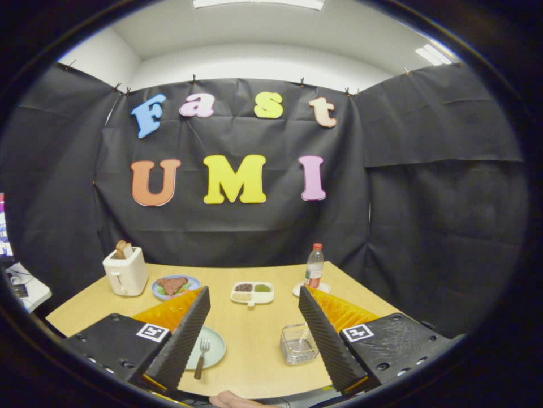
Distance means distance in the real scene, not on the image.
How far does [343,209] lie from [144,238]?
3.921 feet

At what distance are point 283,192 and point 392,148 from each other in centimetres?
69.5

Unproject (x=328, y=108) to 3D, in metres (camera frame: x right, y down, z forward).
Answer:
(0.382, -0.709, 0.986)

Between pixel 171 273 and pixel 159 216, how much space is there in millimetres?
369

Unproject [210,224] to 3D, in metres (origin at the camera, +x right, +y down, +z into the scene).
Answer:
(-0.328, 0.124, 0.945)

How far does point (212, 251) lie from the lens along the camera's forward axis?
951mm

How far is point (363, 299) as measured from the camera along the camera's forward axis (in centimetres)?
51.0

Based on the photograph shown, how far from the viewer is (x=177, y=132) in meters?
0.852

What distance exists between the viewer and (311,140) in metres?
1.018

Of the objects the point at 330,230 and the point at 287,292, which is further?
the point at 330,230

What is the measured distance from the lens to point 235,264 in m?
0.983

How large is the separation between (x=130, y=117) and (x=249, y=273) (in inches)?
50.07

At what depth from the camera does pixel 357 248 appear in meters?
1.044

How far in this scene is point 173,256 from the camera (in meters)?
0.900

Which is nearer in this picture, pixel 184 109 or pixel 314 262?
pixel 314 262

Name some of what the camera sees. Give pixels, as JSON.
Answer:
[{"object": "wire cutlery holder", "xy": [298, 344]}, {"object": "plate", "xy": [215, 347]}]

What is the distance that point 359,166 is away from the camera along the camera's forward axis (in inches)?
40.01

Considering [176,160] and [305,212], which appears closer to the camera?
[176,160]
